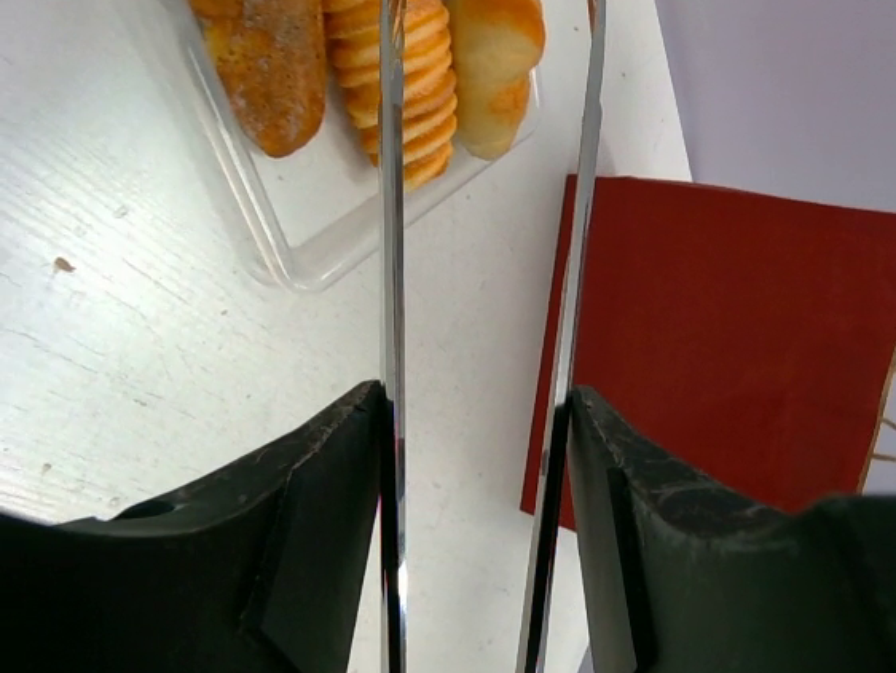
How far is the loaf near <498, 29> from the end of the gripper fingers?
236 mm from the fingertips.
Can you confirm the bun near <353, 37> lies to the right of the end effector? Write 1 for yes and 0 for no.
0
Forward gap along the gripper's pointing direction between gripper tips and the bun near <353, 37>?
Close to 197 mm.
